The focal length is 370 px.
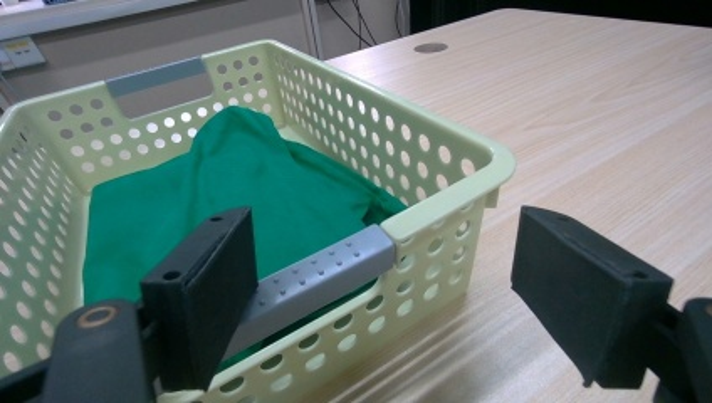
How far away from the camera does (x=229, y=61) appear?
1.078ft

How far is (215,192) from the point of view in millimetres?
254

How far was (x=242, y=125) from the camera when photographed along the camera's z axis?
0.981 ft

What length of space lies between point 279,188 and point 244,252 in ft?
0.579

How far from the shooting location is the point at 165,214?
0.259 metres

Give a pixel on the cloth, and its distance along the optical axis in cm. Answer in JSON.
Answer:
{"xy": [252, 183], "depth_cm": 25.9}

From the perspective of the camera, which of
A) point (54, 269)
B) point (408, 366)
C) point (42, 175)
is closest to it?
point (408, 366)

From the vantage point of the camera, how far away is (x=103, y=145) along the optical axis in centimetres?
30.7

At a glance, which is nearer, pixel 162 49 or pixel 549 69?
pixel 549 69

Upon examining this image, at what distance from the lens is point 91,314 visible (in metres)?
0.060

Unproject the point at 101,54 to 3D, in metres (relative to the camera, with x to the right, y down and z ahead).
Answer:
(-0.926, -0.539, 1.318)

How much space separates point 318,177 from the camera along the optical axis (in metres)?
0.272

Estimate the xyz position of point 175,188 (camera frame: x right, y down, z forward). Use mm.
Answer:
(-139, -10, 281)

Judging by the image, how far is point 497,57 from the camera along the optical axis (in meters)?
0.466

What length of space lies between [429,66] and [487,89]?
0.109 metres

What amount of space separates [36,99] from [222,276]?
12.20 inches

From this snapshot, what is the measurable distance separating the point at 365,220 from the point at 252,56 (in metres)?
0.209

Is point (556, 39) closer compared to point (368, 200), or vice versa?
point (368, 200)
